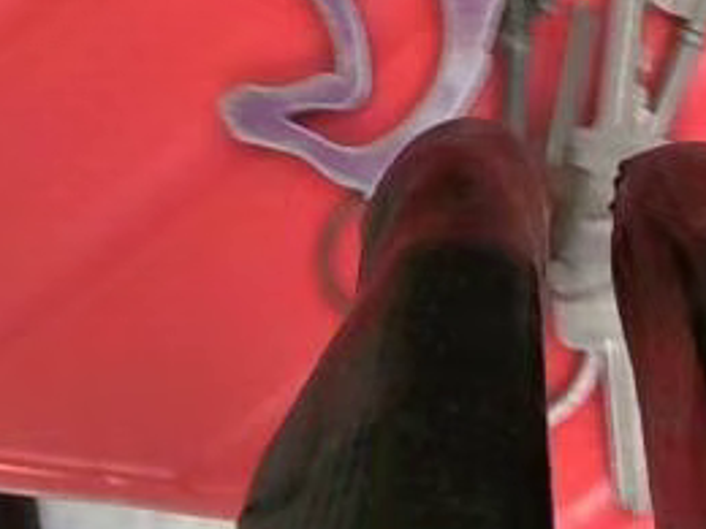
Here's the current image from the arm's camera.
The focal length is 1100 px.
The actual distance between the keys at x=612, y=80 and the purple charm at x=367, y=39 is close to 2 inches.
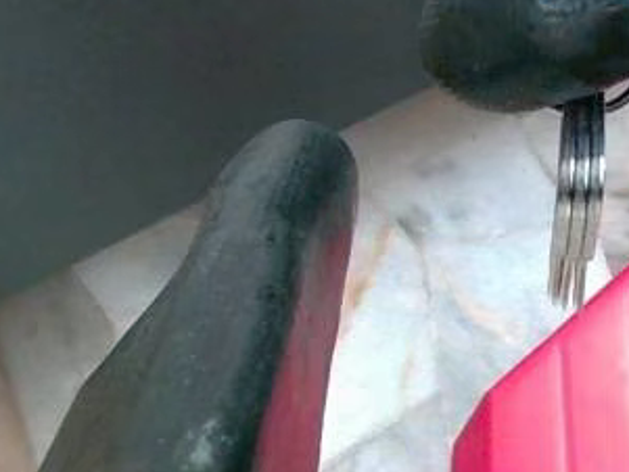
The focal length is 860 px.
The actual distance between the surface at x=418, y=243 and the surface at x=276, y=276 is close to 40 inches.
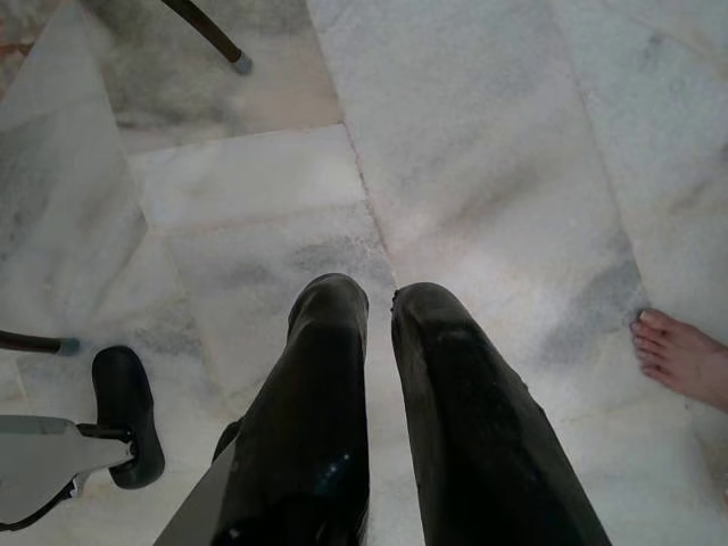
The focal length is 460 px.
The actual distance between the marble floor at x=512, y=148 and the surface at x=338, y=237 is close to 11 inches.
